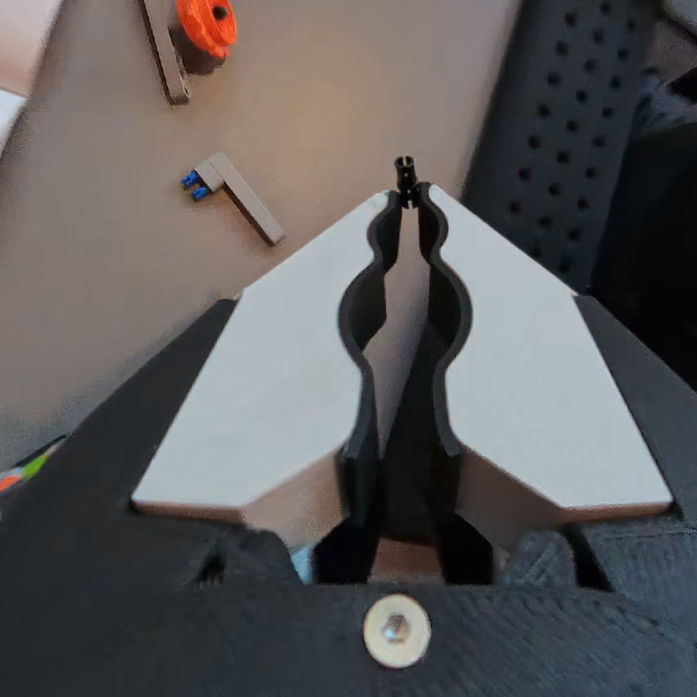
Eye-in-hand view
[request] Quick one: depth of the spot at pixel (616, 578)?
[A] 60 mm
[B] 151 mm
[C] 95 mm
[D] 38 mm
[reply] A
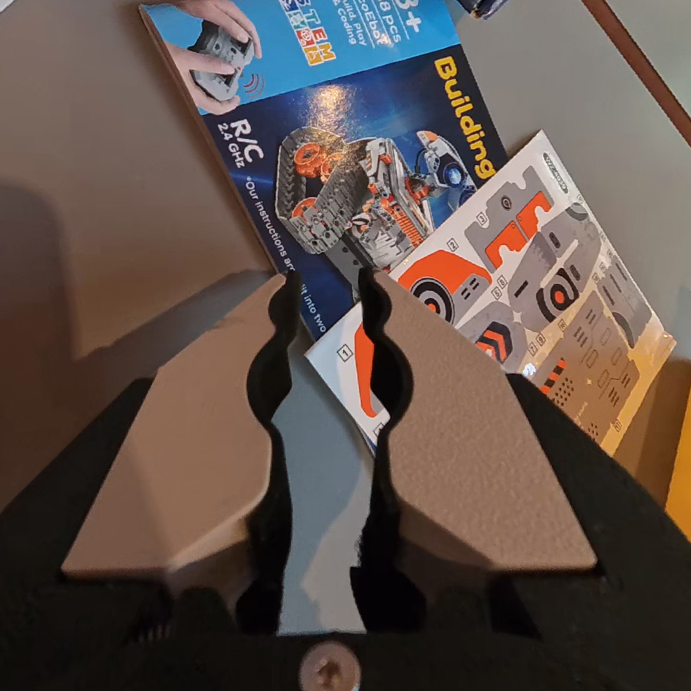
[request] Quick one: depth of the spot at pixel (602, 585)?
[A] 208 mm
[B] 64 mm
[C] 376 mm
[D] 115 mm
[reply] B
